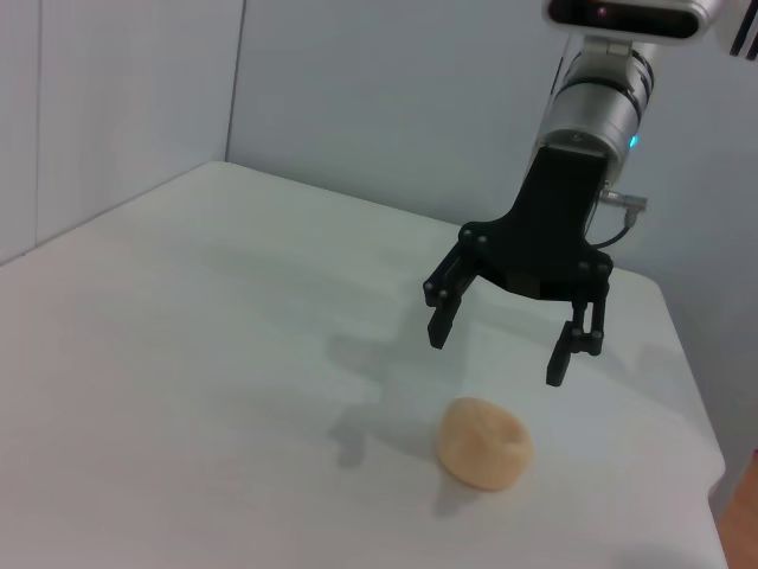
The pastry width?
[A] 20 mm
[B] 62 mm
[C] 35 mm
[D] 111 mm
B
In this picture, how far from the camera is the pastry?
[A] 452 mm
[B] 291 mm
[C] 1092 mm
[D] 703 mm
A
